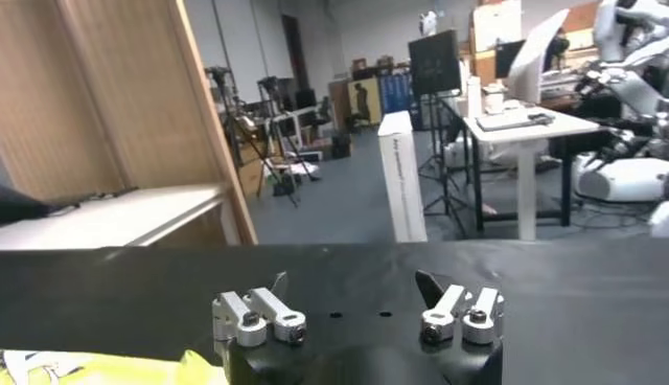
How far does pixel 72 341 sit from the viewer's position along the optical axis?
20.29 inches

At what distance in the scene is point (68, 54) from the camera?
1691 mm

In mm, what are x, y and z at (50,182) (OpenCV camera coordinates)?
(-1525, -82, 1816)

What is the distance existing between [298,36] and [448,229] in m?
4.979

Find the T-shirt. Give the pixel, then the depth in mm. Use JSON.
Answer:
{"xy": [116, 367], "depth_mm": 410}

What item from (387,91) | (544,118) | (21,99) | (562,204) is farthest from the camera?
(387,91)

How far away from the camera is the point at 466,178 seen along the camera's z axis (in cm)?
302.8

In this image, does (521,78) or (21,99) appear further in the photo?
(521,78)

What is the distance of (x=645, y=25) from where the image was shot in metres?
2.202

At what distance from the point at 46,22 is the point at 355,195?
263.1 cm

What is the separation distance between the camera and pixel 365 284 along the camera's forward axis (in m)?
0.515

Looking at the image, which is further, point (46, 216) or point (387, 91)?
point (387, 91)

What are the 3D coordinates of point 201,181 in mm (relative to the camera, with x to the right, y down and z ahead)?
(-668, -81, 1692)

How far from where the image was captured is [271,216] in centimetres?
348.3

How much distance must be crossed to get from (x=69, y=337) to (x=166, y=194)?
1034 mm

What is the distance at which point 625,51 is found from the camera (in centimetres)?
237.5

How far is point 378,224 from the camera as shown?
9.172ft

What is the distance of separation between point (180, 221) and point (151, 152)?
752 mm
